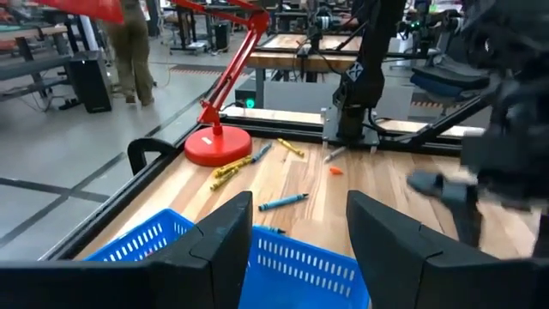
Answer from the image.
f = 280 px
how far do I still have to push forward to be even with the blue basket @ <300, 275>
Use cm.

16.9

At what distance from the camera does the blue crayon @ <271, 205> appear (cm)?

46.1

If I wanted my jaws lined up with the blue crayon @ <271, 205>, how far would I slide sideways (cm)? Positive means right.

-1.9

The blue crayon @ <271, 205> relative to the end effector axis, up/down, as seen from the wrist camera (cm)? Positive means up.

-17.8

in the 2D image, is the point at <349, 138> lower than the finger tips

no

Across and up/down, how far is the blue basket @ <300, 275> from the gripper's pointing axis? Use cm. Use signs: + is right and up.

1.9, -19.4

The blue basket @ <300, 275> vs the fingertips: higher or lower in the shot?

lower

